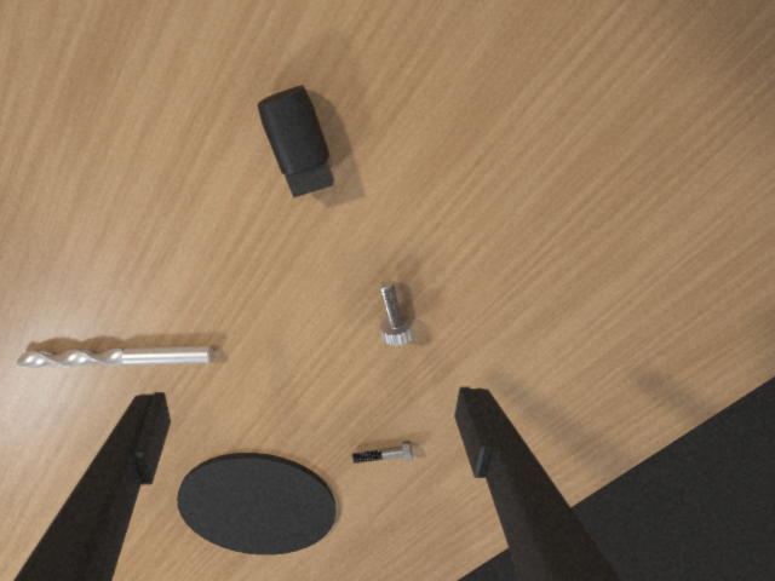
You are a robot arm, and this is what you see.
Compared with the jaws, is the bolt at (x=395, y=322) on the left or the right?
The answer is right.
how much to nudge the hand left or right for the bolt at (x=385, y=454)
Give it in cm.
3.9 cm to the right, approximately.
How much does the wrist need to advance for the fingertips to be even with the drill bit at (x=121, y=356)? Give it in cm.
11.1 cm along the approach axis.
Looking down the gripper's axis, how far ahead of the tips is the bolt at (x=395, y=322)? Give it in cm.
Close to 10.0 cm.
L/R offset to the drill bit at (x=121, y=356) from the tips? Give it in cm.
It's 9.0 cm to the left.
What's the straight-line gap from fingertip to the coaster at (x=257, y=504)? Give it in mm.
Approximately 224 mm.
